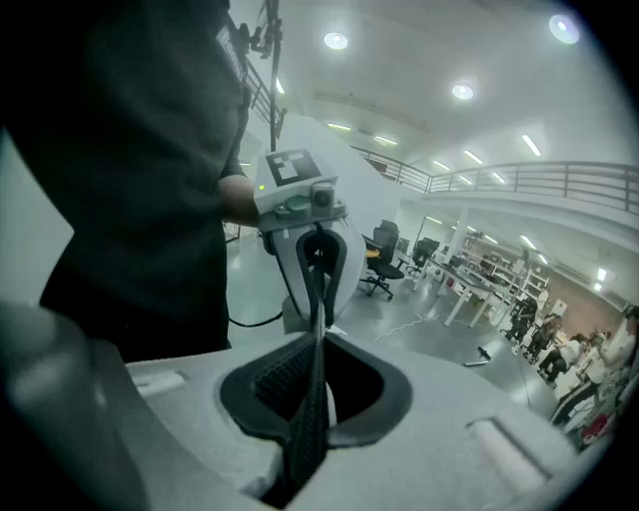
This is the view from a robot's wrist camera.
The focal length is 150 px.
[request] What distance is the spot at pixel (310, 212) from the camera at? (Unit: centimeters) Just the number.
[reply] 16.2
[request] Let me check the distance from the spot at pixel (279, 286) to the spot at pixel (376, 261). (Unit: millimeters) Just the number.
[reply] 1486
